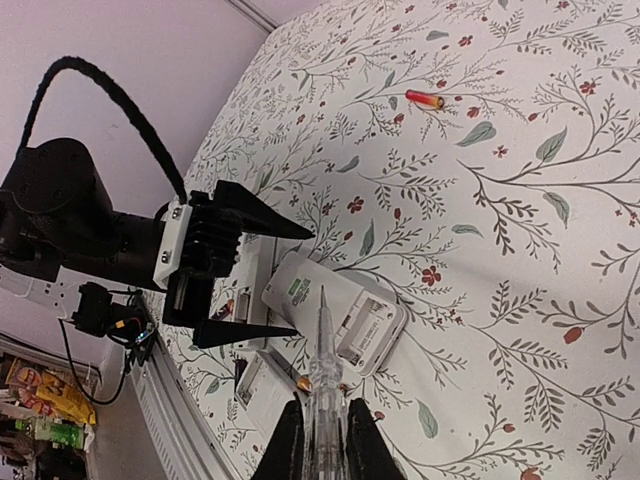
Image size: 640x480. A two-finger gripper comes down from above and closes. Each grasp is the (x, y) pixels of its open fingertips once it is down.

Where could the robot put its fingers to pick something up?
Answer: [[416, 113], [434, 88]]

